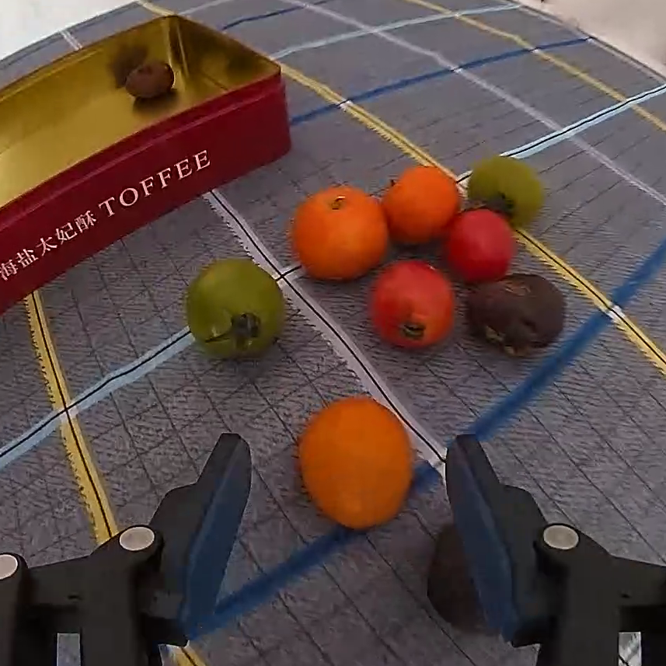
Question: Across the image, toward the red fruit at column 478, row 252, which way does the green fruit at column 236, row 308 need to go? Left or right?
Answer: right

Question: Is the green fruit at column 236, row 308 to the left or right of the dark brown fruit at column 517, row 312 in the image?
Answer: left

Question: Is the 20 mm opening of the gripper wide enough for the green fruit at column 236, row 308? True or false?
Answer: false

